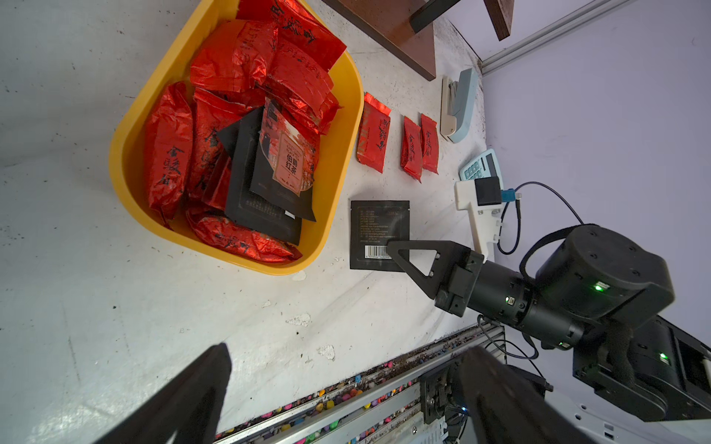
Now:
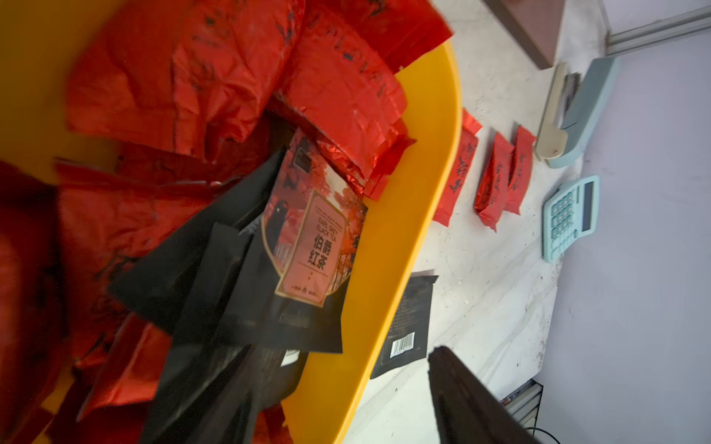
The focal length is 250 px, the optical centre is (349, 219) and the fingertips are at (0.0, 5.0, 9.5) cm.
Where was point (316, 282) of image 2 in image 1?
[293, 180]
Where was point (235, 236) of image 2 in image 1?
[249, 139]
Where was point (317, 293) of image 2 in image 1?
[294, 187]
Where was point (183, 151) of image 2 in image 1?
[237, 90]
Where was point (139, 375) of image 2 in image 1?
[221, 193]
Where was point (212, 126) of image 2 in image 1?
[249, 78]
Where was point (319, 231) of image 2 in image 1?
[288, 152]
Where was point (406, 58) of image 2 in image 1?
[329, 63]
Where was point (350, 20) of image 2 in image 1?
[299, 45]
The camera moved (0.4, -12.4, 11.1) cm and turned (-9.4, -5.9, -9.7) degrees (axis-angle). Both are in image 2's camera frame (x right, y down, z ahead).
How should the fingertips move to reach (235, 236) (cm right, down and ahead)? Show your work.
Match in image 1: (249, 139)
Lens distortion: small, but non-square pixels can throw off triangulation
Depth by eye ~ 9.4 cm
Right of the camera = (x - centre x) * depth / focal length = (235 - 349) * 9.4 / 250 = -4.3 cm
Down from the camera = (y - centre y) * depth / focal length = (236 - 219) * 9.4 / 250 = 0.6 cm
Offset = (right, down, depth) - fingertips = (-4.3, 0.6, 9.4) - (0.0, 5.0, 9.5) = (-4.3, -4.4, -0.1) cm
If I closed now, would that point be between the fingertips? no
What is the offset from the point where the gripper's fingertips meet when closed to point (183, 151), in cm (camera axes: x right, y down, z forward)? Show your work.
Match in image 1: (237, 90)
Lens distortion: small, but non-square pixels can throw off triangulation
Depth by eye ~ 8.4 cm
Right of the camera ~ -5.6 cm
Down from the camera ~ -2.1 cm
Offset = (right, down, depth) - fingertips = (-5.6, -2.1, 8.4) - (0.0, 5.0, 9.5) = (-5.6, -7.1, -1.1) cm
If I closed now, would that point be between the fingertips? no
